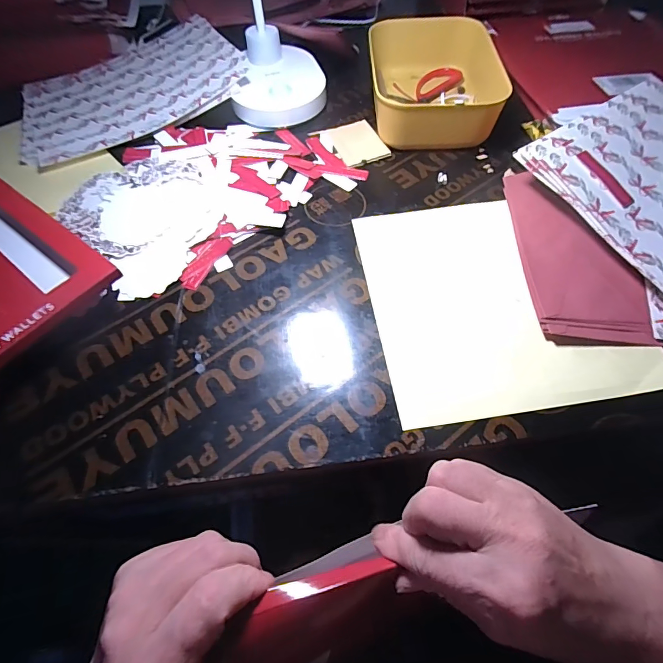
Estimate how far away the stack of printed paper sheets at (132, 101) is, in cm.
49.7
